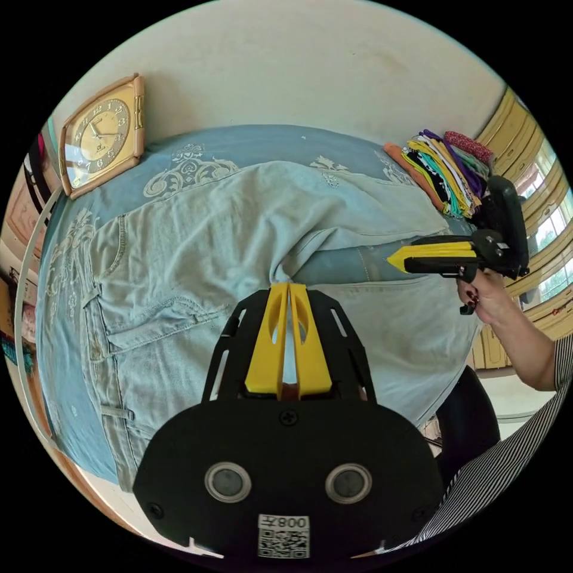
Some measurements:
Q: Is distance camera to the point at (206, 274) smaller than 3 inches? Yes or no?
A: no
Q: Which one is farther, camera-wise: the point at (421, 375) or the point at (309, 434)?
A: the point at (421, 375)
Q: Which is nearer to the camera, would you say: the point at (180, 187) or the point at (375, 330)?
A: the point at (375, 330)
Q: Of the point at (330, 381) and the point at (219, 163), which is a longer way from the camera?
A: the point at (219, 163)
